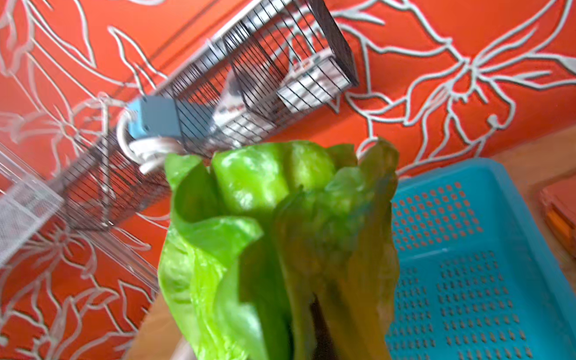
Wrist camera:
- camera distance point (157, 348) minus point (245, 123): 13.8 inches
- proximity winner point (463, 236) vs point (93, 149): point (463, 236)
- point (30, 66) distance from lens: 21.9 inches
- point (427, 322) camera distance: 15.4 inches
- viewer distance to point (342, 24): 16.8 inches
